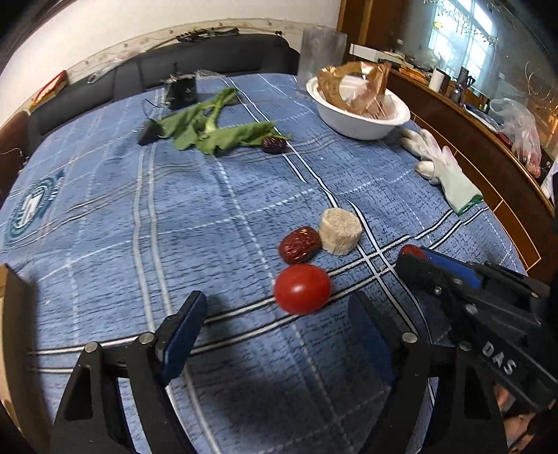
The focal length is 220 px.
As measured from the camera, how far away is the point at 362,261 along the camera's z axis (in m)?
0.148

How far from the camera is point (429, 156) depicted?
216 millimetres

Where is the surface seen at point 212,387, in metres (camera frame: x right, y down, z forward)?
(-0.036, 0.083, 0.092)

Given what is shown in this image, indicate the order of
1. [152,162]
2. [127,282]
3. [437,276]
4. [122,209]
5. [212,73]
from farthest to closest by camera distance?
[212,73], [152,162], [122,209], [127,282], [437,276]

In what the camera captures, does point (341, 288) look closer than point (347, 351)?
No

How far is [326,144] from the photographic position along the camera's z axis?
0.227 meters

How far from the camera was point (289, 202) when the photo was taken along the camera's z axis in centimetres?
17.0

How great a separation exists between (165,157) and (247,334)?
0.197 metres

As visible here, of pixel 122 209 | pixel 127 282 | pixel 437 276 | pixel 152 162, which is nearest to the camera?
pixel 437 276

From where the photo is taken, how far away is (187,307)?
9.3 cm

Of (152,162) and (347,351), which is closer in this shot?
(347,351)

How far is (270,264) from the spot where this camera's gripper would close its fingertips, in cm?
1.9

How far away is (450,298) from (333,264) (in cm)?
8.2

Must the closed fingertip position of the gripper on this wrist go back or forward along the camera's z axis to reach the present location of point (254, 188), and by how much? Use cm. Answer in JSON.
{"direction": "forward", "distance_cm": 4.3}

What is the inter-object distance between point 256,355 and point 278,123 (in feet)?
0.871

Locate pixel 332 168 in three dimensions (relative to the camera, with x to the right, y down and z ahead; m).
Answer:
(0.055, -0.067, 0.206)

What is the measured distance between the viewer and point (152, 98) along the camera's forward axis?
0.328 metres

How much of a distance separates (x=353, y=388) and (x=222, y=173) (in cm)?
19.1

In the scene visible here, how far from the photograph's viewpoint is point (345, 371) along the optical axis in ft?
0.335

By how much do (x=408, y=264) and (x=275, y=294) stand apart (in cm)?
8.8

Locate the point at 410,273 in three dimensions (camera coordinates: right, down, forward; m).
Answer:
(0.086, 0.025, 0.119)

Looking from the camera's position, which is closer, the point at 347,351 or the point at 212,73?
the point at 347,351

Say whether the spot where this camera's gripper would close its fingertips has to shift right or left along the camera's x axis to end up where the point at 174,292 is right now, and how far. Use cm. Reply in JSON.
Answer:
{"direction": "left", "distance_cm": 6.5}

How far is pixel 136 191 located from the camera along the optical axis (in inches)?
6.55

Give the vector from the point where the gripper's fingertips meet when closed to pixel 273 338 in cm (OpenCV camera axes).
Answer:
(-0.2, 2.4, -1.8)

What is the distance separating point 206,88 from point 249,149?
266mm

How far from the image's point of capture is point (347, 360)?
10.7 cm
